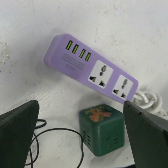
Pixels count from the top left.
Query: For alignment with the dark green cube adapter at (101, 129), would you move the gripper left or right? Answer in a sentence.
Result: It's right for the dark green cube adapter at (101, 129).
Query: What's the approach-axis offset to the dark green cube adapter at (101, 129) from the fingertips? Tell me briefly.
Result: Approx. 0.7 centimetres.
